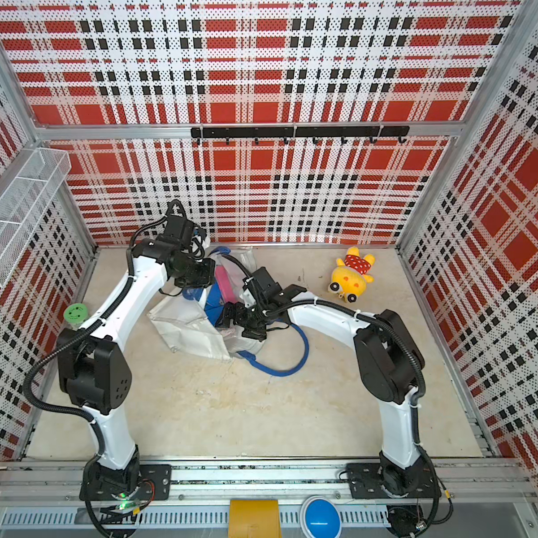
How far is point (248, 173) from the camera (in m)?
1.053
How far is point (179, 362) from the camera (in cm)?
94.6
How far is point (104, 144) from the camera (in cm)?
95.7
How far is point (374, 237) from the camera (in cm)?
125.0
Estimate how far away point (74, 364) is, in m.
0.487
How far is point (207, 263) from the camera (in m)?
0.774
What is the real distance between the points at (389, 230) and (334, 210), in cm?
23.4
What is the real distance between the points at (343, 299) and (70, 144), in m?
0.954
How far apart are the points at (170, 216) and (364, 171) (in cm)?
68.3
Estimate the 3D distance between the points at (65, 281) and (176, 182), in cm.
50.1
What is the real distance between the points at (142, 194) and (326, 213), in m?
0.651
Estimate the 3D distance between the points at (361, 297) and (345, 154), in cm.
44.7
